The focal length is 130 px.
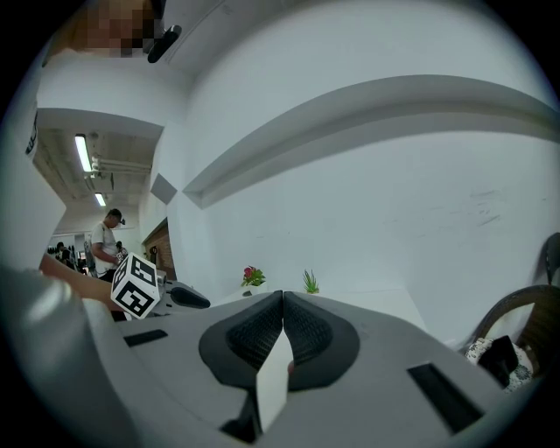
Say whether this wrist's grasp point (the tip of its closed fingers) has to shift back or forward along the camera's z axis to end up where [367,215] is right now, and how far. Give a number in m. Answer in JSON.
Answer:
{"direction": "forward", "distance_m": 0.354}

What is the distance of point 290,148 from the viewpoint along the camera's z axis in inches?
23.95

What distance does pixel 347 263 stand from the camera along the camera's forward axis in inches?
19.85

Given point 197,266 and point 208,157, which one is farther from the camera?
point 197,266

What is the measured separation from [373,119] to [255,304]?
0.73m

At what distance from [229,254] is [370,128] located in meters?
1.06

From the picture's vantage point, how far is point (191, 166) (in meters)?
0.81

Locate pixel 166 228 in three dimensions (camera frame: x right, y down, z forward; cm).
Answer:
(-197.9, 5.5, 186.5)

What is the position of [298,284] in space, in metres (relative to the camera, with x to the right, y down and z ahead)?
(0.087, 0.294, 0.620)

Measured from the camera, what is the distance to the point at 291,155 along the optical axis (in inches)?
23.88

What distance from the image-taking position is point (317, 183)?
55.4cm

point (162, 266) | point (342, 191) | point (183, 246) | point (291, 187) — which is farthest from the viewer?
point (162, 266)

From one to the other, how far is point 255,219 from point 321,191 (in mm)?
392

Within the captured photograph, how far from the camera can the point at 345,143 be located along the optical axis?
0.48m

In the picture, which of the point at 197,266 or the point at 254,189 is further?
the point at 197,266

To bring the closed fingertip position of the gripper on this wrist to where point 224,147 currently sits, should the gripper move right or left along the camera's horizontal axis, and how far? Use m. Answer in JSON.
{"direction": "left", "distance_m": 0.294}

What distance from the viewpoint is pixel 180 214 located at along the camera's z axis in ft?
2.95

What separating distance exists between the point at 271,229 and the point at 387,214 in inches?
20.68

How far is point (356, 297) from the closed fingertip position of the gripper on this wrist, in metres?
0.50

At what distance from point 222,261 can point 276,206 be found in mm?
610

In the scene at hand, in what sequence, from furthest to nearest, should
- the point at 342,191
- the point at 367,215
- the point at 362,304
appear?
the point at 342,191
the point at 367,215
the point at 362,304

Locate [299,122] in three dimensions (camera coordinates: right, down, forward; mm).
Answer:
(82, -457, 499)

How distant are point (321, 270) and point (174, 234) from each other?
120.5 cm

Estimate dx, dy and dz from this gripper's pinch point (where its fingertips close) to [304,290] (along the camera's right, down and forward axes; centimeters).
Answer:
(11.8, 26.1, 49.5)

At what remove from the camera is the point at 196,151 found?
776mm

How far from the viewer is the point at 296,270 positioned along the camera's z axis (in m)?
0.62

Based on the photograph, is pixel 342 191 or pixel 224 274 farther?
pixel 224 274
